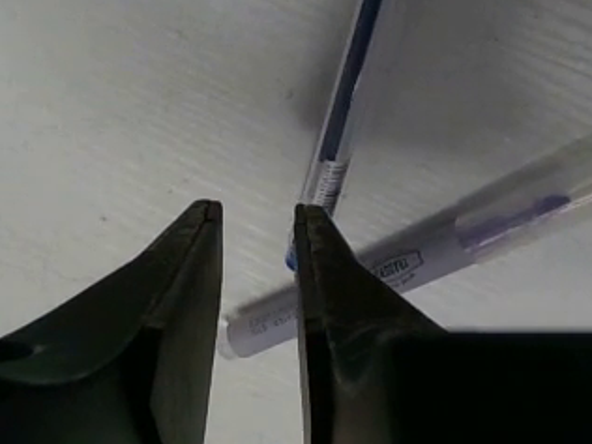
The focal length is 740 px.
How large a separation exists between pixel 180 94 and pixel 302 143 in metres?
0.033

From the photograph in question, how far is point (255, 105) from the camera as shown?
17.7 centimetres

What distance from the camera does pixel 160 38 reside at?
6.79 inches

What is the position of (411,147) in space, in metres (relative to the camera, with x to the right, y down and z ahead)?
(0.027, -0.018, 0.173)

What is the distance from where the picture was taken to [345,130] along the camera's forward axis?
6.81 inches

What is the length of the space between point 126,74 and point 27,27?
0.028m

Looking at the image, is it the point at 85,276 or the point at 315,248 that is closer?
the point at 315,248

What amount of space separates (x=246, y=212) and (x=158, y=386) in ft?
0.342

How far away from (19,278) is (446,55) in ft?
0.502

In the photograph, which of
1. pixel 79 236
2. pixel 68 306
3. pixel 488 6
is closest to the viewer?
pixel 68 306

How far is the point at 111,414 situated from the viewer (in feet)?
0.246

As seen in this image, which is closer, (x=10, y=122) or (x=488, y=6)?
(x=488, y=6)

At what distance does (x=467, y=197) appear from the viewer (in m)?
0.176

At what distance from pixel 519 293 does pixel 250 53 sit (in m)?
0.091

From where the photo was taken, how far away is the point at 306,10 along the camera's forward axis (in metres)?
0.159

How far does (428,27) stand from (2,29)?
10.7 centimetres

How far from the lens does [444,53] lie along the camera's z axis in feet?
0.516

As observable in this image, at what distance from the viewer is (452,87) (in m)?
0.161

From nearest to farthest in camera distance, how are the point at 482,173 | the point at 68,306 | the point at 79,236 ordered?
1. the point at 68,306
2. the point at 482,173
3. the point at 79,236

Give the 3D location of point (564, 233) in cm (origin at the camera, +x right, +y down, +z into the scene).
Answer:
(6.4, 0.2, 17.6)

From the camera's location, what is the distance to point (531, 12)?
0.484 feet

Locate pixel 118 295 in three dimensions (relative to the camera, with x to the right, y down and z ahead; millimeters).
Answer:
(-23, 9, 97)

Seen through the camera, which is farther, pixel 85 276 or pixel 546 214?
pixel 85 276
